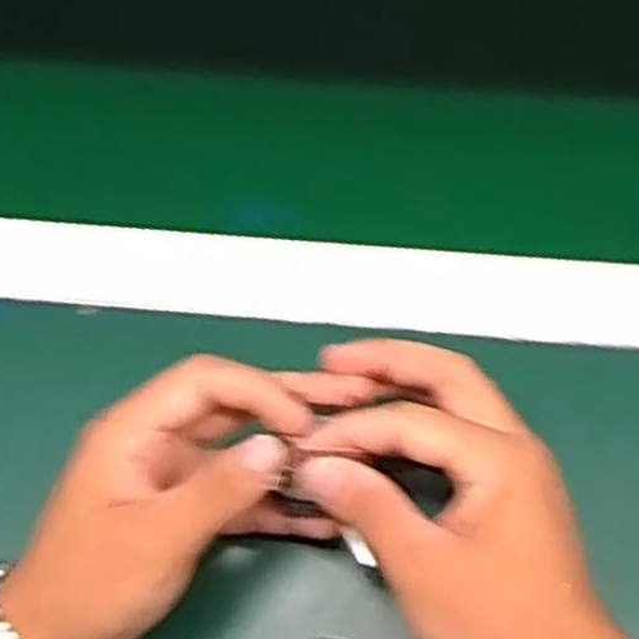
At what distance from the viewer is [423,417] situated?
353 millimetres

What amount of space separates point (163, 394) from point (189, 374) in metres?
0.012

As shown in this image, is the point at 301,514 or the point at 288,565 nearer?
the point at 301,514

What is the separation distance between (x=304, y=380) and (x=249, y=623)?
0.114m

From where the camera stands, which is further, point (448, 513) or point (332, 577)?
point (332, 577)

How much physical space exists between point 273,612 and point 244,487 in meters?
0.087

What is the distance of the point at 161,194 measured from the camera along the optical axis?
62.0 centimetres

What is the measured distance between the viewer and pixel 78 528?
349 mm

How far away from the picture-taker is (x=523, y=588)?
32.4 centimetres

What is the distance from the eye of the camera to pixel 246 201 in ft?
2.056

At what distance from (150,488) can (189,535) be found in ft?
0.074

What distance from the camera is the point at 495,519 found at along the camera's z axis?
329 millimetres

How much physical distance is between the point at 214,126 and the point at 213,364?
27.5cm

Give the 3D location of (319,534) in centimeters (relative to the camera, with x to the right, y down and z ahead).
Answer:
(0.0, 8.3, 38.3)

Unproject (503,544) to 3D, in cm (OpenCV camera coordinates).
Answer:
(6.1, 7.5, 32.7)

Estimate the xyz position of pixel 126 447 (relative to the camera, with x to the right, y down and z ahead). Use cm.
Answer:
(-6.7, 4.5, 35.4)

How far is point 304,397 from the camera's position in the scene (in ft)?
1.223

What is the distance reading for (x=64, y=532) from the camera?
35.3 centimetres

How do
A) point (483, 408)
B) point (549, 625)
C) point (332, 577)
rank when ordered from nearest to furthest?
point (549, 625)
point (483, 408)
point (332, 577)

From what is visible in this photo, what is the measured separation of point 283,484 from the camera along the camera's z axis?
36.2 centimetres

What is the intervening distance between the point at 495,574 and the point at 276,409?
0.316 feet

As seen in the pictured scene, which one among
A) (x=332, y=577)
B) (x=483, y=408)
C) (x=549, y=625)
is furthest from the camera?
(x=332, y=577)

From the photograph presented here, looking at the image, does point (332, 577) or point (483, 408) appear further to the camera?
point (332, 577)
